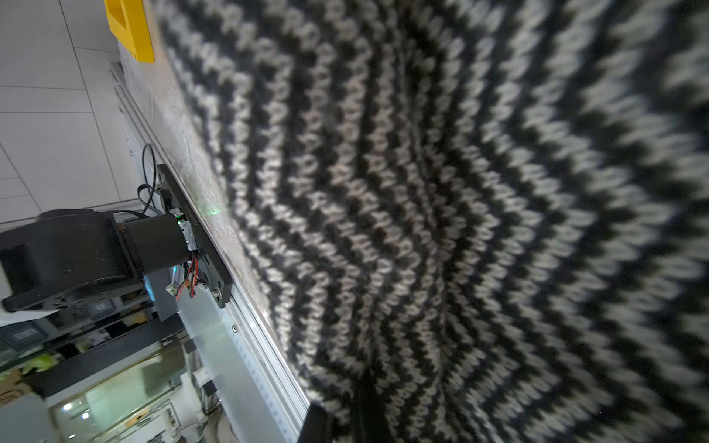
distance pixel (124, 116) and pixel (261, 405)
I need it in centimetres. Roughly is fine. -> ~52 centimetres
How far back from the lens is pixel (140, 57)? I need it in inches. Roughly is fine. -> ~10 inches
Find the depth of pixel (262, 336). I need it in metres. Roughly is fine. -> ~0.27 metres
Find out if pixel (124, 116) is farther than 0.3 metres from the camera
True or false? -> True
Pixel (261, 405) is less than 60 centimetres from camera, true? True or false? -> True
